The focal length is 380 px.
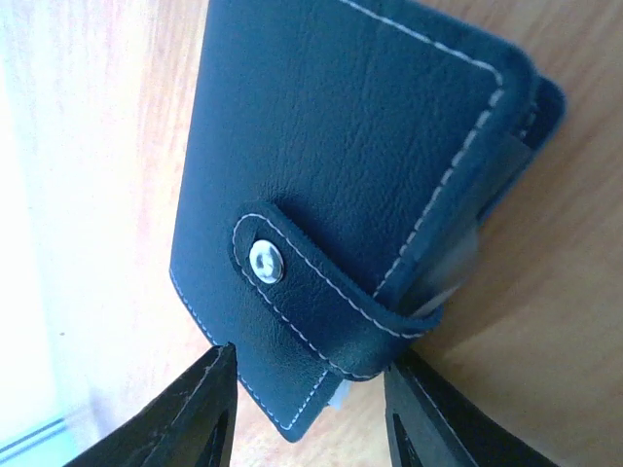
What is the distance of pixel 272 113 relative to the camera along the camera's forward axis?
0.239 ft

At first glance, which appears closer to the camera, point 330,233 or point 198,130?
point 330,233

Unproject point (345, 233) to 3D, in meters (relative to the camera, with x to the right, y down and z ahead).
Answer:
(0.006, 0.000, 0.068)

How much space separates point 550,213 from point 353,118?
0.037m

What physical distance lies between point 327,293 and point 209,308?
0.057 metres

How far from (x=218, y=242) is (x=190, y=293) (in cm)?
3.0

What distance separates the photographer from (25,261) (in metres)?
0.498

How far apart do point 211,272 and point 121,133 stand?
11.7 centimetres

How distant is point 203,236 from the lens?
0.107 metres

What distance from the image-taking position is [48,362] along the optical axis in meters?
0.673

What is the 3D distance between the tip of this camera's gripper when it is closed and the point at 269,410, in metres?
0.021

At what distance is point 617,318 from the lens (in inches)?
2.39

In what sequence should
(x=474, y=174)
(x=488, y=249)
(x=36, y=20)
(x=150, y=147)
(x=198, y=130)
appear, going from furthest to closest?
(x=36, y=20) → (x=150, y=147) → (x=198, y=130) → (x=488, y=249) → (x=474, y=174)

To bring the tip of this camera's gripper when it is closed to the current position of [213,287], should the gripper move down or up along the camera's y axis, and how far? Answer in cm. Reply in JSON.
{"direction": "up", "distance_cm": 1.8}

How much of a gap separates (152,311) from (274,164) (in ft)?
0.575

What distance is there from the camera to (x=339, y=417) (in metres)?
0.118

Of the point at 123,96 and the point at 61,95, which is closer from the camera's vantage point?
the point at 123,96

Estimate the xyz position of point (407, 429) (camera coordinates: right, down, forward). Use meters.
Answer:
(0.021, 0.042, 0.081)

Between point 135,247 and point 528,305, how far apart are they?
0.197 m

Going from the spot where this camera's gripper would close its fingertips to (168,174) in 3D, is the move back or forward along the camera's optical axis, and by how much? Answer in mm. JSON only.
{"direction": "forward", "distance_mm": 65}

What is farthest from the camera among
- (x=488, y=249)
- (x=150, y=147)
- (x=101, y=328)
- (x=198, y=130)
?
(x=101, y=328)

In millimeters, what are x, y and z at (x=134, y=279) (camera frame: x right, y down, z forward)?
(-104, 29, 228)

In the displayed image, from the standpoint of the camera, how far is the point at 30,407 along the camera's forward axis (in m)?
0.735

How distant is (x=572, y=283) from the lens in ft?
0.210

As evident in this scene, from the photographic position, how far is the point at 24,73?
0.963 ft

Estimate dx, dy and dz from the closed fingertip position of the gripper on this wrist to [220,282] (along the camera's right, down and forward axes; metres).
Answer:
(-0.025, -0.019, 0.011)

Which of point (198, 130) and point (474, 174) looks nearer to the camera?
point (474, 174)
